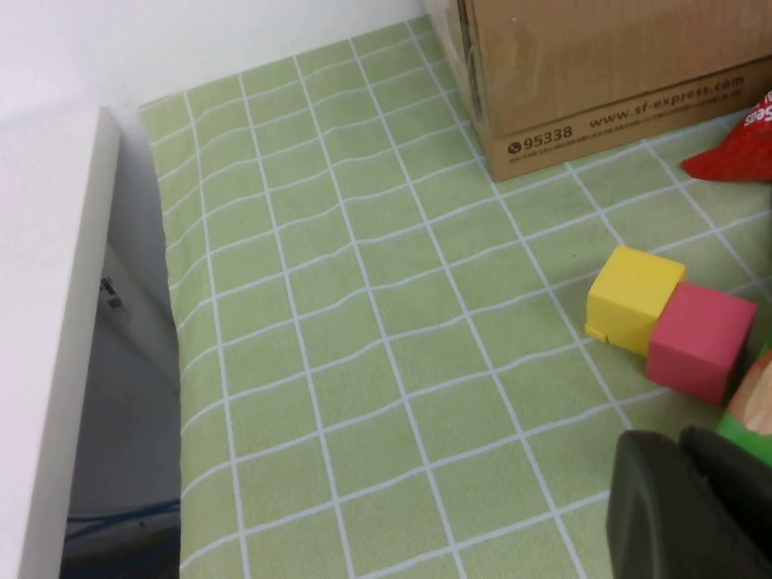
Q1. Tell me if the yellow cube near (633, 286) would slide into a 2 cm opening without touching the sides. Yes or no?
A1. No.

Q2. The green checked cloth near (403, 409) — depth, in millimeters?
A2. ~379 mm.

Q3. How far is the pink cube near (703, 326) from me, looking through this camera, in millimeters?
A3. ~334 mm.

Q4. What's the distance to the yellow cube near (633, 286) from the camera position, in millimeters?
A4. ~356 mm.

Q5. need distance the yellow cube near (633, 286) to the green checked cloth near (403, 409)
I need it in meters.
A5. ~0.130 m.

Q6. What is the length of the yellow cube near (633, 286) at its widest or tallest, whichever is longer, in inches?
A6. ~1.9 in.

